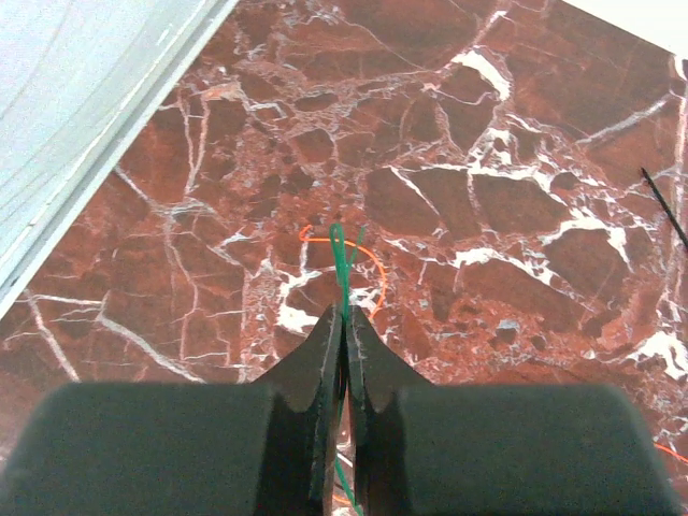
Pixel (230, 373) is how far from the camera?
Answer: 30.9 cm
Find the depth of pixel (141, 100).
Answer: 35.9 cm
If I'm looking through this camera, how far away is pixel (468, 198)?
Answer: 35.8 cm
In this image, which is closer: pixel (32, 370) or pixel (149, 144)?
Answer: pixel (32, 370)
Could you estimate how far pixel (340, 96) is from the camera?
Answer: 37.2 cm
